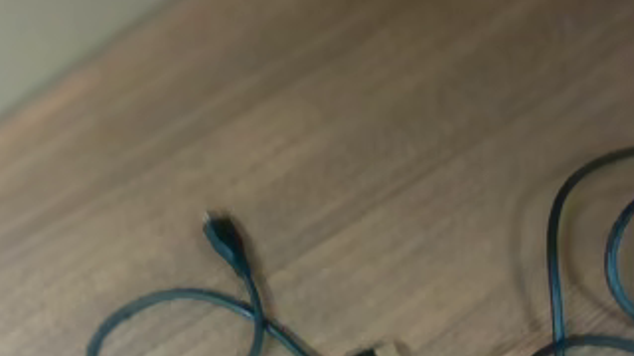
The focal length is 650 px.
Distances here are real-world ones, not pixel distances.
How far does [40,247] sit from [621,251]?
0.377 meters

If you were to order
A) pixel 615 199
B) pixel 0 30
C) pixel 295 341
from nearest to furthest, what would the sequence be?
pixel 295 341 → pixel 615 199 → pixel 0 30

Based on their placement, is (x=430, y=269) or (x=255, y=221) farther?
(x=255, y=221)

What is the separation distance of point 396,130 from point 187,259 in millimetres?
167

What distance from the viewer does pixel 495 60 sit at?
0.478m

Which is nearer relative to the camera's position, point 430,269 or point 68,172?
point 430,269

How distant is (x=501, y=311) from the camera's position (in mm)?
392

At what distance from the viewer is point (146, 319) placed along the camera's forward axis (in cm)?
40.6

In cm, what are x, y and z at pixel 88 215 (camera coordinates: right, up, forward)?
(-16.5, -2.7, 44.8)

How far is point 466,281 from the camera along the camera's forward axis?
0.402 m

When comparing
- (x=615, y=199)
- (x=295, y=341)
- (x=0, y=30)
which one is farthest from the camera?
(x=0, y=30)

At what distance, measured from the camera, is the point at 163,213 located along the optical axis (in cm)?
44.3

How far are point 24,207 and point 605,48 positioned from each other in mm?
423

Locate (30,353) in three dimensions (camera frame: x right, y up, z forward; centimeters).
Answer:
(-19.1, -11.7, 40.1)

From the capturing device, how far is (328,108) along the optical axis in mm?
472

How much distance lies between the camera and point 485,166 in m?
0.439

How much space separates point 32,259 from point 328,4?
295 millimetres

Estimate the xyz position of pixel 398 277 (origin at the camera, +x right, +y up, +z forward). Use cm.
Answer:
(4.9, -6.3, 40.7)

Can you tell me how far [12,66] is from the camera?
1.580 feet

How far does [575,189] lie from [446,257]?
91 millimetres

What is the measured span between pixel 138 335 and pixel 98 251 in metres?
0.070

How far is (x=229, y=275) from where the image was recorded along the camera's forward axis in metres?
0.416

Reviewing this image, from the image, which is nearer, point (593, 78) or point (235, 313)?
point (235, 313)
